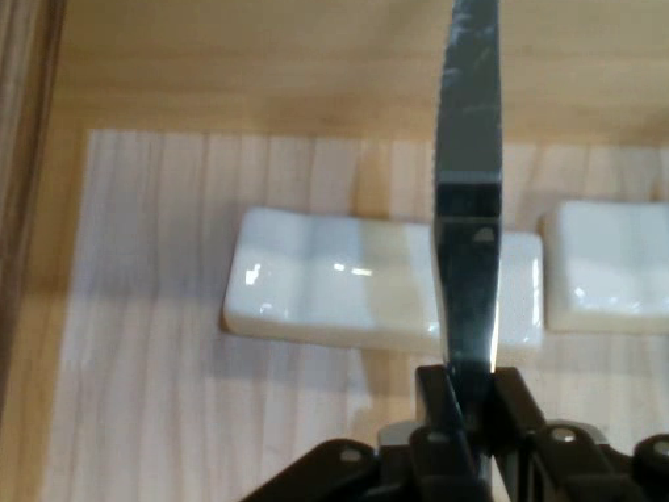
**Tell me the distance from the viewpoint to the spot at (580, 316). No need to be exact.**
Depth: 26 centimeters.

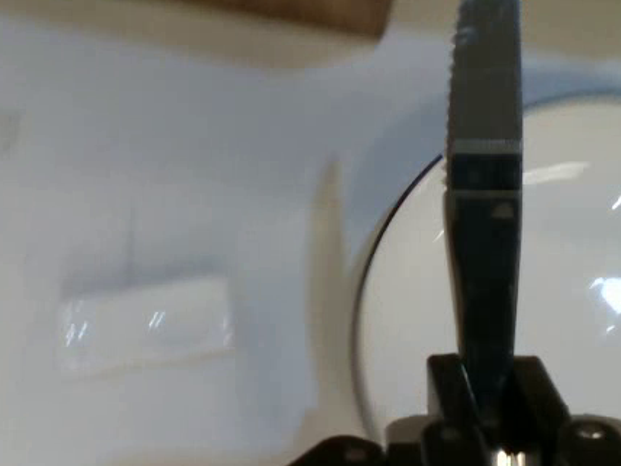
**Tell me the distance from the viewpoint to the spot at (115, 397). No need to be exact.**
Depth: 38 centimeters.

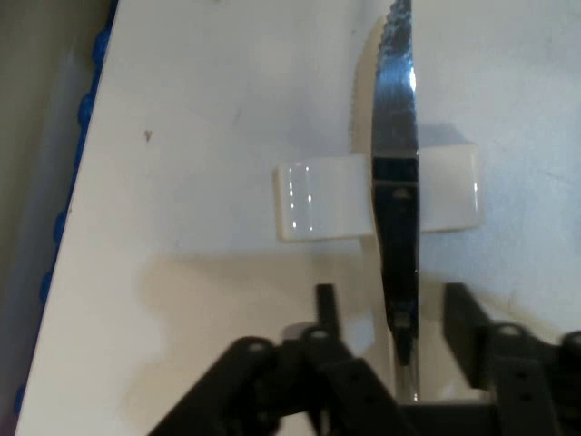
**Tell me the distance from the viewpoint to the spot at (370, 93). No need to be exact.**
Depth: 22 centimeters.

